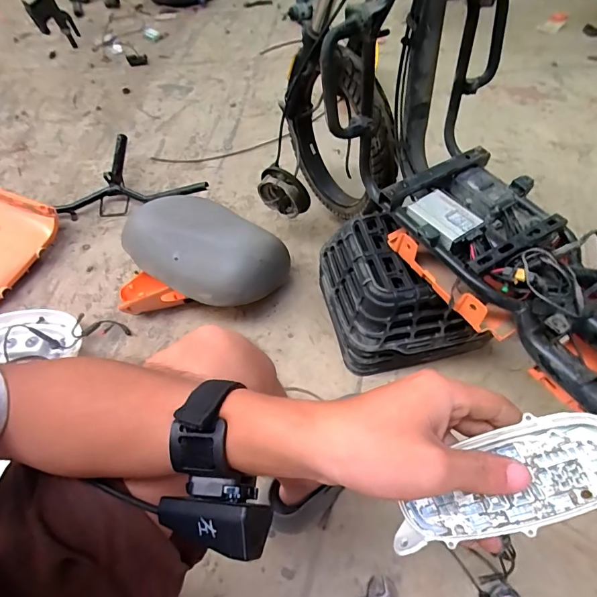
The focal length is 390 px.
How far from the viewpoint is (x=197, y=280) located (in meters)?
0.756

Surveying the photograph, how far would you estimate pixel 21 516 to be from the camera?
28.8 centimetres

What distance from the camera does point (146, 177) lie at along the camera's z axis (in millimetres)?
1098

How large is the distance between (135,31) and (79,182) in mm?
685

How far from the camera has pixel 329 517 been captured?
649 mm

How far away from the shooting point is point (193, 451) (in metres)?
0.232

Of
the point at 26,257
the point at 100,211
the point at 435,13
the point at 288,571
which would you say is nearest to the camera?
the point at 435,13

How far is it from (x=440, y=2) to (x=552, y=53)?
4.237 ft

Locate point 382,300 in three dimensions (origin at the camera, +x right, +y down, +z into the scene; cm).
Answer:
(13.4, 0.4, 63.4)

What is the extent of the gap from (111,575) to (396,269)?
54.1cm

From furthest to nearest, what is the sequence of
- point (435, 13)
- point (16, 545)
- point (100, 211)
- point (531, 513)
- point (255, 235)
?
point (100, 211) > point (255, 235) > point (435, 13) > point (16, 545) > point (531, 513)

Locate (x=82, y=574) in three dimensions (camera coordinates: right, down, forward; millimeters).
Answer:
(-161, 206, 295)

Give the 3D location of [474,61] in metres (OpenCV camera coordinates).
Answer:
(0.291, -0.392, 0.652)

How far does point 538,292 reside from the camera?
528mm

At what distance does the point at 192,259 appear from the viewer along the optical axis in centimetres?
76.1

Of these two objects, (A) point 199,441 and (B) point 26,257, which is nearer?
(A) point 199,441

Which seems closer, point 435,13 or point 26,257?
point 435,13

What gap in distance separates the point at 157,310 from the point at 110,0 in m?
1.273

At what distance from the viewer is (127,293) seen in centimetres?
86.6

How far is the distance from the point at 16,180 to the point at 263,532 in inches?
49.13

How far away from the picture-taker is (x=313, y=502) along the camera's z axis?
2.069ft

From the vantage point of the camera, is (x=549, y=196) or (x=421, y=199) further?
(x=549, y=196)

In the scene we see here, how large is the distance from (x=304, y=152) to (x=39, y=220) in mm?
645
